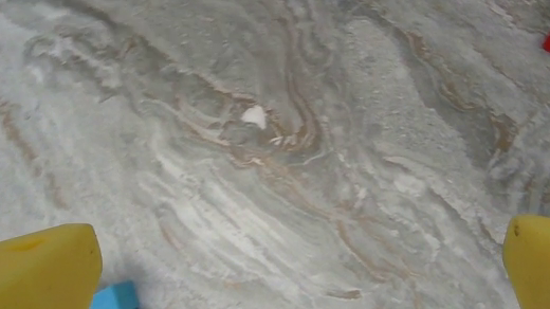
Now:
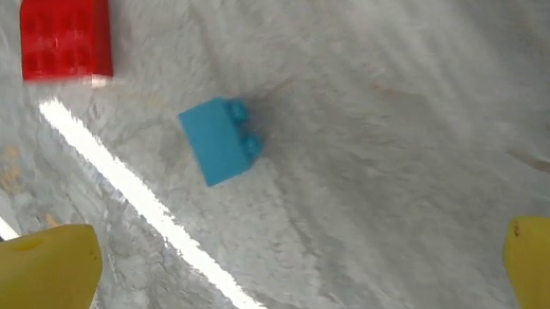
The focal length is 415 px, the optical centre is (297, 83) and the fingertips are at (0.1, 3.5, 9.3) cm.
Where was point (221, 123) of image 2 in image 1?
out of view
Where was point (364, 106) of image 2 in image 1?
[223, 301]
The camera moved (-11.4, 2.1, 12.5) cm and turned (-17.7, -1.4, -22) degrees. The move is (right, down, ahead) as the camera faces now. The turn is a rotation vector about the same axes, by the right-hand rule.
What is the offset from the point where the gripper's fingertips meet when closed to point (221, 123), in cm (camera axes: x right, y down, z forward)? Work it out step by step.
In image 1: out of view, so can't triangulate
Estimated depth ~ 16.6 cm
Right of the camera = (x - centre x) * depth / focal length = (221 - 297) * 16.6 / 415 = -3.0 cm
Down from the camera = (y - centre y) * depth / focal length = (123 - 83) * 16.6 / 415 = 1.6 cm
Offset = (right, down, depth) - fingertips = (-3.0, 1.6, 16.6) - (0.1, 3.5, 9.3) = (-3.1, -1.9, 7.3) cm
Would the fingertips close on that exact spot? no
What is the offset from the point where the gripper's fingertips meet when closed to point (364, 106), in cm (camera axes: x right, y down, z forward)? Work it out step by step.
In image 1: (223, 301)
Lens distortion: small
Corrected for the turn = (223, 301) rotated by (17.7, 1.4, 22) degrees = (194, 122)
Disparity in x = 194 - 364 = -170 px
Pixels from centre = 194 - 297 = -103 px
Depth = (focal length * move right - pixels from centre * move ahead) / disparity = (415 * (-11.4) - (-103) * 12.5) / (-170) = (-4731 - (-1287.5)) / (-170) = -3443.5 / (-170) = 20.3 cm
Right of the camera = (x - centre x) * depth / focal length = (364 - 297) * 20.3 / 415 = 3.3 cm
Down from the camera = (y - centre y) * depth / focal length = (106 - 83) * 20.3 / 415 = 1.1 cm
Offset = (right, down, depth) - fingertips = (3.3, 1.1, 20.3) - (0.1, 3.5, 9.3) = (3.2, -2.4, 11.0) cm
Would the fingertips close on that exact spot? no
